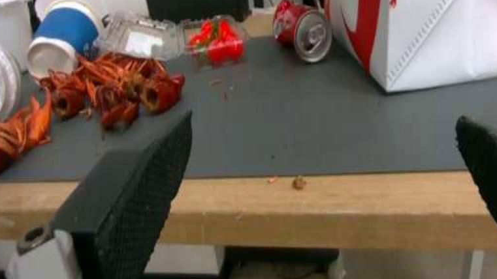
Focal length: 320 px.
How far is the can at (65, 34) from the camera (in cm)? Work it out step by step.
Actual span ≈ 12.8 cm
Edges: (40, 78), (84, 2)
Apparent span = sqrt((84 - 40)^2 + (78 - 2)^2) = 88 px
Depth = focal length * actual span / apparent span = 320 * 12.8 / 88 = 46.5 cm
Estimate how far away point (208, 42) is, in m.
0.517
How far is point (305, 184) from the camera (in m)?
0.225
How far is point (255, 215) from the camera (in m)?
0.206
